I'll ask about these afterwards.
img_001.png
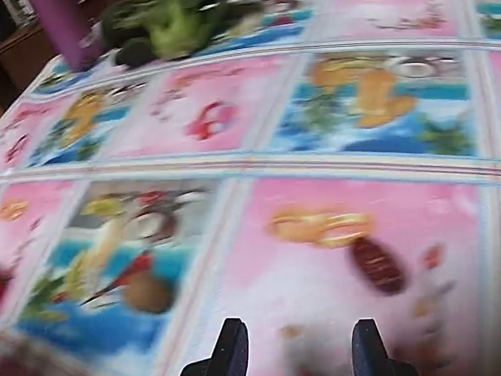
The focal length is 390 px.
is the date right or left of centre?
right
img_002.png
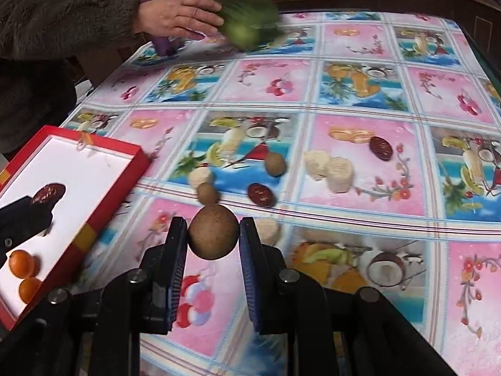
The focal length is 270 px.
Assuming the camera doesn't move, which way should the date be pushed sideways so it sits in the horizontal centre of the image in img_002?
right
